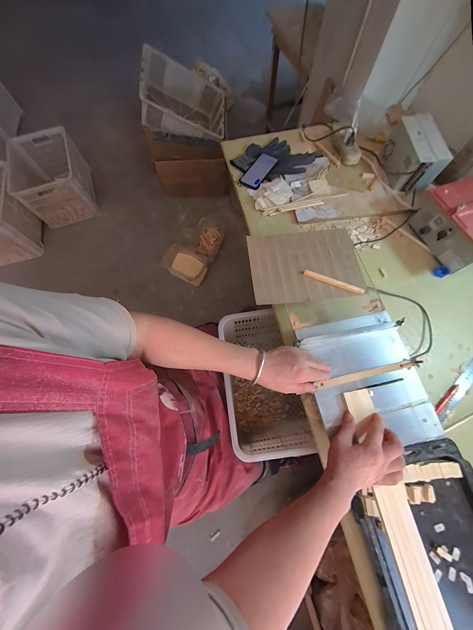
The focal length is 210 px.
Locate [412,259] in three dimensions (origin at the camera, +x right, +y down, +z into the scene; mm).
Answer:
(543, -170, 649)

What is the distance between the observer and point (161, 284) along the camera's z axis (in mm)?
1405

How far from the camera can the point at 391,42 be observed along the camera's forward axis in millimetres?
702

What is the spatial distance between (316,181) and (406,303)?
0.50m

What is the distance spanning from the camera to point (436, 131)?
2.144 ft

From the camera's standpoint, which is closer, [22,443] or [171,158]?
[22,443]

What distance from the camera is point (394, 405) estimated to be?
436 mm

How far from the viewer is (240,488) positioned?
22.78 inches

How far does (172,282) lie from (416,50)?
1441 mm

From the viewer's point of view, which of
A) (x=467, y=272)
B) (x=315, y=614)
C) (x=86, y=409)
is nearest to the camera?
(x=86, y=409)

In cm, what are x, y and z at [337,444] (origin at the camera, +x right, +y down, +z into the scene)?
(18.1, 23.1, 37.6)

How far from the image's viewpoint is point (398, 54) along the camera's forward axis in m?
0.73

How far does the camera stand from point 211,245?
1475 mm

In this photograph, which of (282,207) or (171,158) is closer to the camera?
(282,207)

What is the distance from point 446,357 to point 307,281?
1.388 ft

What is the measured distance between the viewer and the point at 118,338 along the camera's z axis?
0.29m

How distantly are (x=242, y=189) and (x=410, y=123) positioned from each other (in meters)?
0.56

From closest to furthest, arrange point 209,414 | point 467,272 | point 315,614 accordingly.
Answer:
point 209,414 < point 467,272 < point 315,614

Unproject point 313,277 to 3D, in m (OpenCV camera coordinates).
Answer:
(0.192, -0.094, 0.526)

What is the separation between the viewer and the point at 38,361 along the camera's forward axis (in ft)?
0.58

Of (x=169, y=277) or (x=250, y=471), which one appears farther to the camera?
(x=169, y=277)

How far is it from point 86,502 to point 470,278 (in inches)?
38.32

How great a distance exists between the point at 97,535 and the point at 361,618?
1082 millimetres
